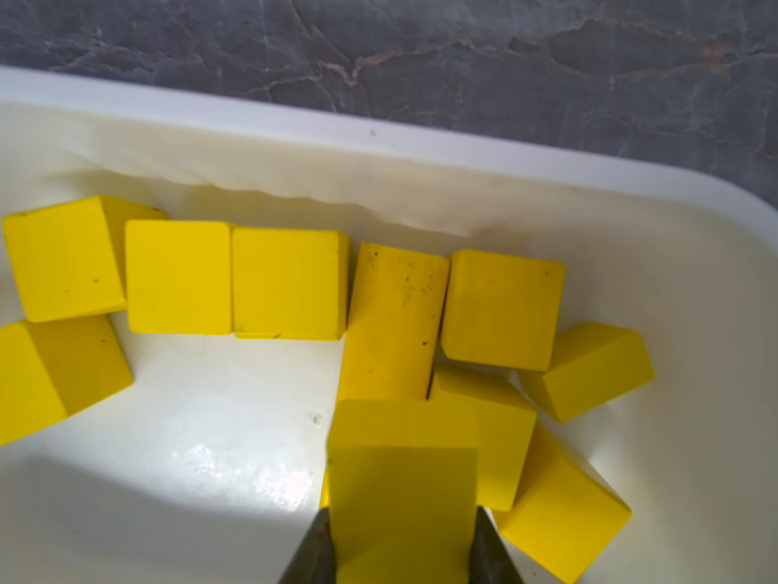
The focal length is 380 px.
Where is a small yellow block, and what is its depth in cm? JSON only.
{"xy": [504, 297], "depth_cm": 10.9}
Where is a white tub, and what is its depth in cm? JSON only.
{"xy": [98, 544], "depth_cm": 15.4}
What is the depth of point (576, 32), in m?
0.130
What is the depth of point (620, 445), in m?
0.138
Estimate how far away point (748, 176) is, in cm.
13.4
